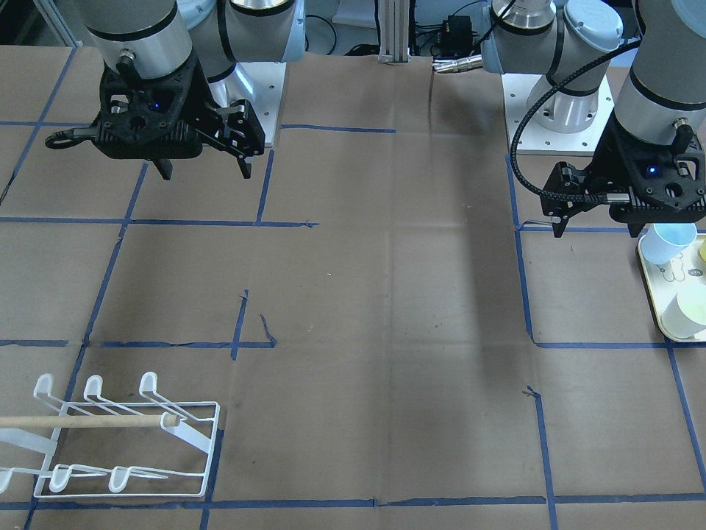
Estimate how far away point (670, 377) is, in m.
0.84
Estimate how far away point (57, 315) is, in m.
0.85
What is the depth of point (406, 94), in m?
1.15
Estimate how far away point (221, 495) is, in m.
0.72
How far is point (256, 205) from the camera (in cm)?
98.2
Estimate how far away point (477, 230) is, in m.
0.98
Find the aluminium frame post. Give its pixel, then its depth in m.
(393, 14), 1.090 m
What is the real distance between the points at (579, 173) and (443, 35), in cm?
196.5
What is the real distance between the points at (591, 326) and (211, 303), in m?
0.65
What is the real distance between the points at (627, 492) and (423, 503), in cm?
30.2
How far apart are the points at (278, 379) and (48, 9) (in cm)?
179.7
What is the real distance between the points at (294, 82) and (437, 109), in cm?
33.0
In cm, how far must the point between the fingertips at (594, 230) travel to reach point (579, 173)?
11.1
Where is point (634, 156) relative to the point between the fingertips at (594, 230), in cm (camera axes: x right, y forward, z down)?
-1.8, -16.5, -5.2
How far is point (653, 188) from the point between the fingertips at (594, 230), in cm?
18.2
